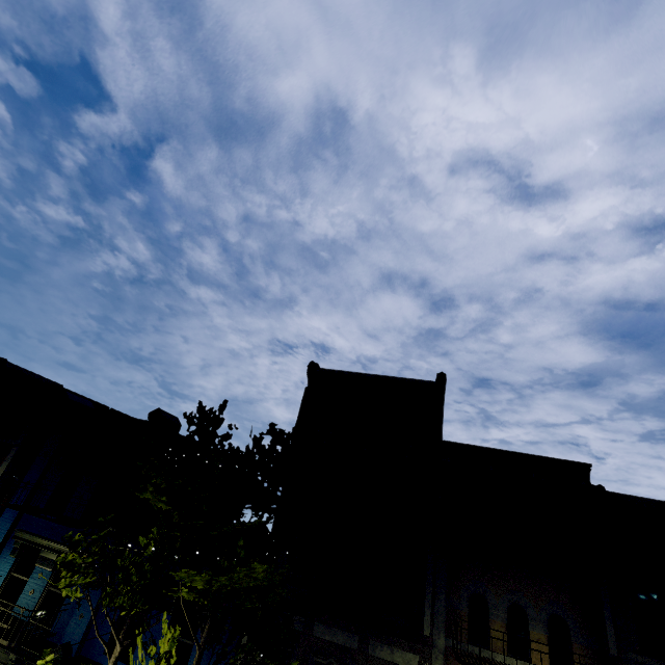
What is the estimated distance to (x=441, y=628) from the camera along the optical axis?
29.8 feet

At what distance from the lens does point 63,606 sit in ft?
36.2

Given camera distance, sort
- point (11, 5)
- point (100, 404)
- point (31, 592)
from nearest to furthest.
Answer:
point (31, 592) → point (100, 404) → point (11, 5)

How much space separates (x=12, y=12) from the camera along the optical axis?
77.6 metres

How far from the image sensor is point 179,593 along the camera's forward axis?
6973 millimetres

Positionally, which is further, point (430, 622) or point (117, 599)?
point (430, 622)

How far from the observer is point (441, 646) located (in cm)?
888

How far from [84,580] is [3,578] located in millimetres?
10194

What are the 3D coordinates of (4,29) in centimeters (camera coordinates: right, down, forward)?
(-7721, -7134, 7831)

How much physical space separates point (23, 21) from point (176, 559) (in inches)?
5052

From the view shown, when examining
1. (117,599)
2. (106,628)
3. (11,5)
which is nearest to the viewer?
(117,599)

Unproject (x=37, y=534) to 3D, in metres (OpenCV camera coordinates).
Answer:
(-10.99, 7.54, 12.41)

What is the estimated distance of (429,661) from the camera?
28.6 ft

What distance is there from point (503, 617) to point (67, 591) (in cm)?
1110

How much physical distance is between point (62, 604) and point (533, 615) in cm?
1437

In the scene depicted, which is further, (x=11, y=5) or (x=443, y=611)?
(x=11, y=5)

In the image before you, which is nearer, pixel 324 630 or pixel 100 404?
pixel 324 630

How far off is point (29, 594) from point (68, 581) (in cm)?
923

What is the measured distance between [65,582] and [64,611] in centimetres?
819

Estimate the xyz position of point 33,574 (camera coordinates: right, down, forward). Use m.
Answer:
(-10.54, 8.52, 11.73)

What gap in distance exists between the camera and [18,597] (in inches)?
454

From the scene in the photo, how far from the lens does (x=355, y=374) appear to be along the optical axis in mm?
13258

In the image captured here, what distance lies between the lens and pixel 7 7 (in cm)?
7669
